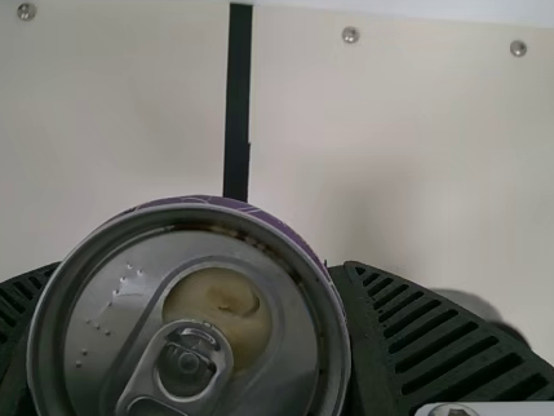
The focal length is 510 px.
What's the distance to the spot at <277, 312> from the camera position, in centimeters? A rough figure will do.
9 centimeters
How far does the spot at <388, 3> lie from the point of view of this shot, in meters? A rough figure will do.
0.41 meters
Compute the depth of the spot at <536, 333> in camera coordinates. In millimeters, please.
394 millimeters
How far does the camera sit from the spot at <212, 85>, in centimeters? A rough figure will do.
40 centimeters
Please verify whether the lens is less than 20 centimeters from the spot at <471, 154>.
no
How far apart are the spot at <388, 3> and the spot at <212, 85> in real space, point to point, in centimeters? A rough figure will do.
15 centimeters
